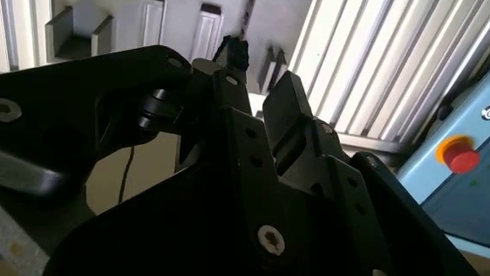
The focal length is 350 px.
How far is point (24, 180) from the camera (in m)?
0.061
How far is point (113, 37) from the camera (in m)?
0.297
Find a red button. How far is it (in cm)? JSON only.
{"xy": [460, 157], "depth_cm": 32.0}
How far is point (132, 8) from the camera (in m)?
0.285
